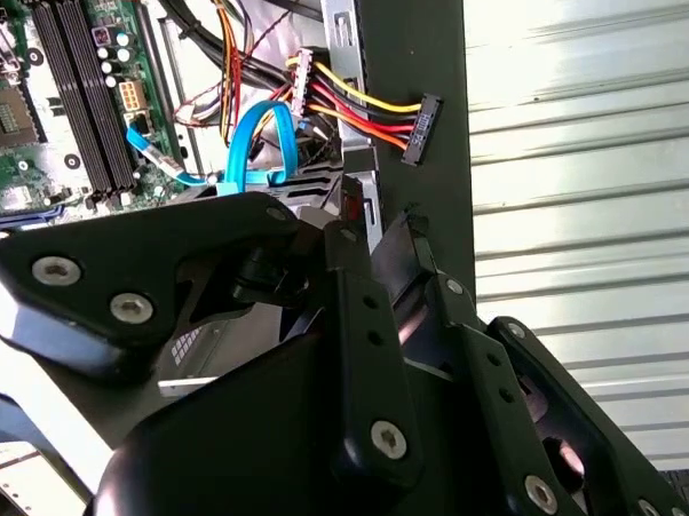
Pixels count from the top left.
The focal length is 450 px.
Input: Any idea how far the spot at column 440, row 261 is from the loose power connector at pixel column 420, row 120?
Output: 6.2 cm
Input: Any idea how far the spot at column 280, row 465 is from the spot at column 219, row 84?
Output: 31.1 cm
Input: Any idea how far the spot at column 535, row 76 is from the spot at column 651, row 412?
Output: 33.0 cm
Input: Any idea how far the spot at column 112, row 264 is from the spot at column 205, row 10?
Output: 29.6 cm
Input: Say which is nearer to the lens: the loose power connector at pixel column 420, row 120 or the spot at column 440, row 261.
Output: the loose power connector at pixel column 420, row 120
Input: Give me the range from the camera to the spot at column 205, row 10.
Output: 30.8 cm
